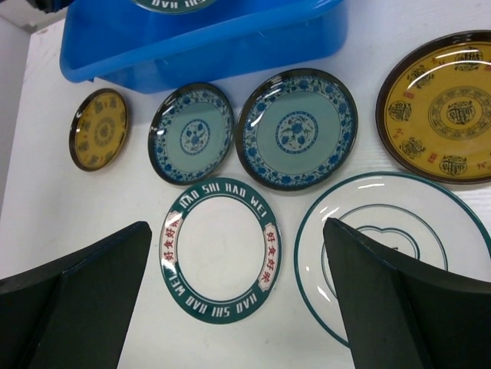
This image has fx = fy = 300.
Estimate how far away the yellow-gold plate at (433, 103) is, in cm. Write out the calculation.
Real span ≈ 14.2 cm
Edge pixels: (433, 41), (433, 179)
Apparent span = 179 − 41 = 138 px
Distance from the camera = focal length × real span / apparent span = 300 × 14.2 / 138 = 30.9 cm
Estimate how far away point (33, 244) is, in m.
0.585
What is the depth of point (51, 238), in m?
0.561
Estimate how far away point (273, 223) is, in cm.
35.7
